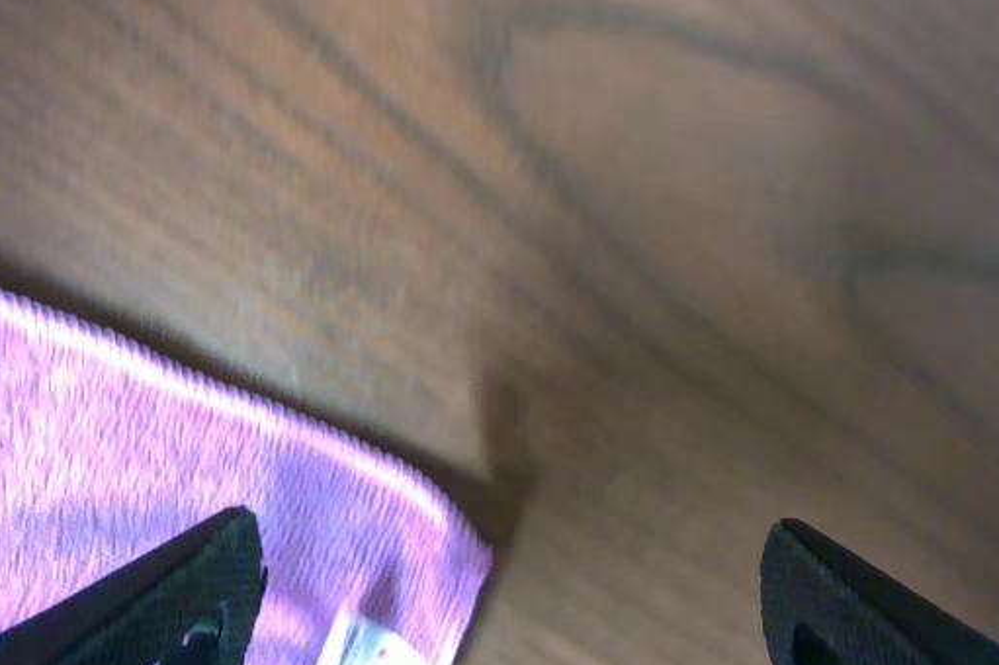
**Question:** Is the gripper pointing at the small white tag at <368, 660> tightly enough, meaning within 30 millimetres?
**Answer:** nope

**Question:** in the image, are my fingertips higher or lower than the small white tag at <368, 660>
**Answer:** higher

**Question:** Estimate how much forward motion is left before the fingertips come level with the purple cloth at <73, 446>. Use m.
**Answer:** 0.052

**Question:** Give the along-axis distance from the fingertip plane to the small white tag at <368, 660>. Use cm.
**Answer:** 3.3

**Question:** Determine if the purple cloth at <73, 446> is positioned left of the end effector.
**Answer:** yep

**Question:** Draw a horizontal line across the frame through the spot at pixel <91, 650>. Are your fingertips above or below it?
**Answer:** above

